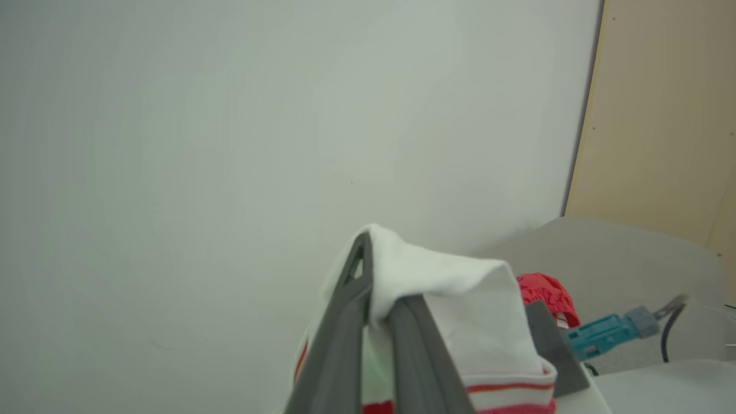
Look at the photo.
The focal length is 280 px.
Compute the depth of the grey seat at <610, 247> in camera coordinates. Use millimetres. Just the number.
820
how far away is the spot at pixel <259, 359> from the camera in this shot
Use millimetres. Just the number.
593
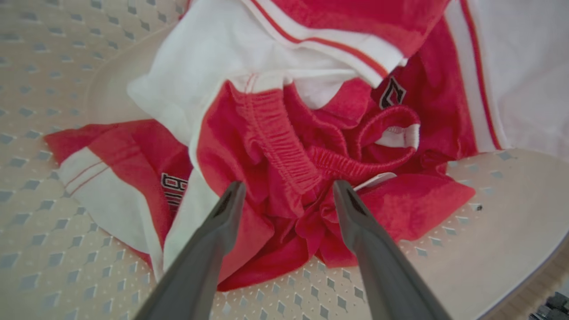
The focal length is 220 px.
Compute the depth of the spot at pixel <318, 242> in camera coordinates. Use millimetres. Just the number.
146
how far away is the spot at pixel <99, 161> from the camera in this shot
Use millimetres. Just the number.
144
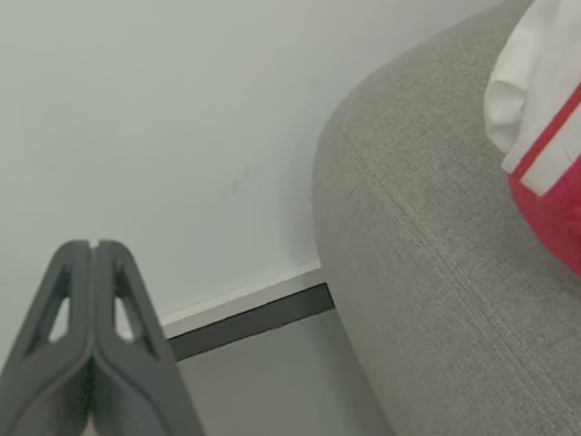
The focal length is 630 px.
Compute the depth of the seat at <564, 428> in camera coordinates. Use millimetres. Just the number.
259
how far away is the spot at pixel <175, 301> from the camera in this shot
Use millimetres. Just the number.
728
